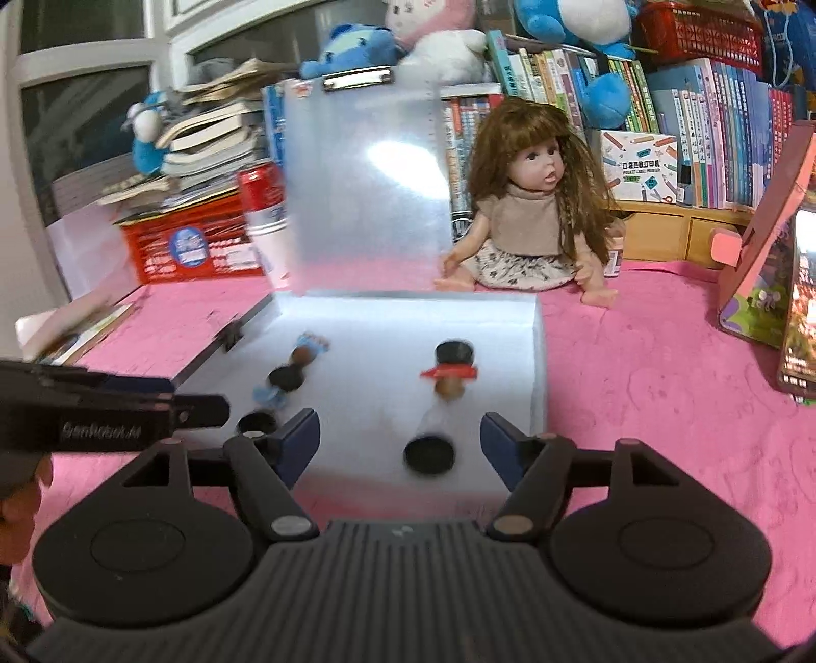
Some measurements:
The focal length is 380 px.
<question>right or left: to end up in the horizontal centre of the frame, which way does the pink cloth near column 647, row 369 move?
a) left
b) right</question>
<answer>a)</answer>
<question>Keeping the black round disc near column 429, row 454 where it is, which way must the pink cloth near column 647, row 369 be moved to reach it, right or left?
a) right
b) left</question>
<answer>b)</answer>
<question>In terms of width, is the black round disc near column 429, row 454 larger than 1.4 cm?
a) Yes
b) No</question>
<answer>a)</answer>
